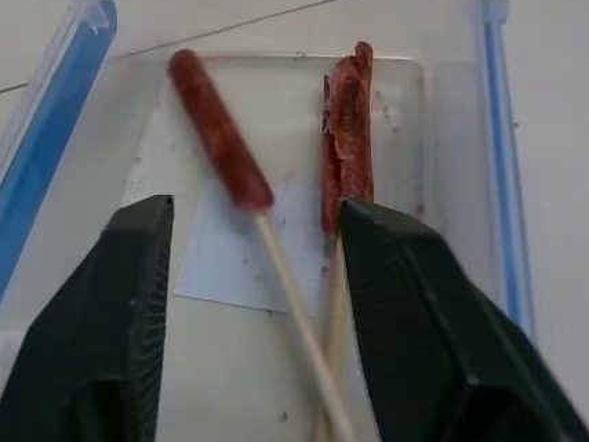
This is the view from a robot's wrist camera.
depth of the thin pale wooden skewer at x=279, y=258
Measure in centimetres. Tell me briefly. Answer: It's 19.1 cm away.
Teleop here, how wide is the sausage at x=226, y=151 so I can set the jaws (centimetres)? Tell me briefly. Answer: Close to 1.5 cm.
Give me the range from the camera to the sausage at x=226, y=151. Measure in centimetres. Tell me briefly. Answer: The depth is 21.4 cm.
